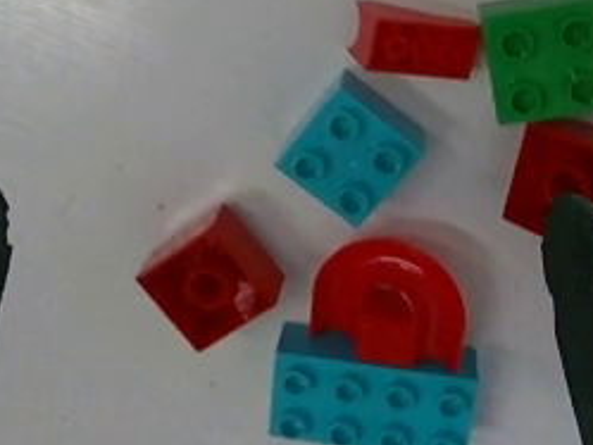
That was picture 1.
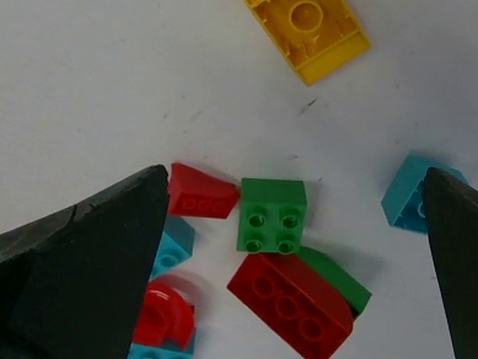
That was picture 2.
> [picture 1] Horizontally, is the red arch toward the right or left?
right
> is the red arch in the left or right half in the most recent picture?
left
